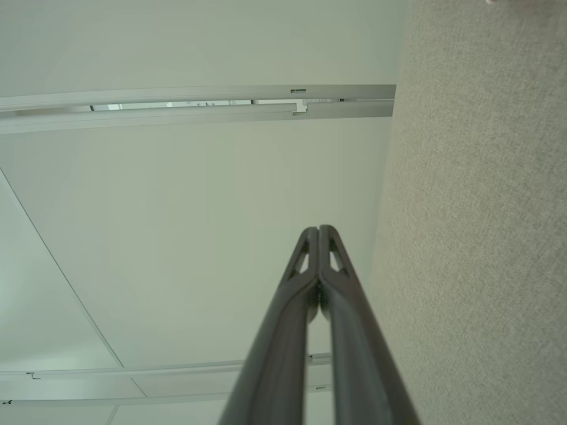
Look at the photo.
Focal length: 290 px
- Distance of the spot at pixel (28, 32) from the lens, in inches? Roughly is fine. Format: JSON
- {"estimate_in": 24}
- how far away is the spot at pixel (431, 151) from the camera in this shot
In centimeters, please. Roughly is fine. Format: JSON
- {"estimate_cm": 25}
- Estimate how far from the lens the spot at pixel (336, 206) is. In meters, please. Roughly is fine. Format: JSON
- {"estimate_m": 0.81}
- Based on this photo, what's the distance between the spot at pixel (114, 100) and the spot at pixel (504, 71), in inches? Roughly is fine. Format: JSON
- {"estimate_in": 29}
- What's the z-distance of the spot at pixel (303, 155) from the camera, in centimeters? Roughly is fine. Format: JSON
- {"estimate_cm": 74}
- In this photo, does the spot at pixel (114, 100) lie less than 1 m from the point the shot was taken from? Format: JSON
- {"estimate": true}
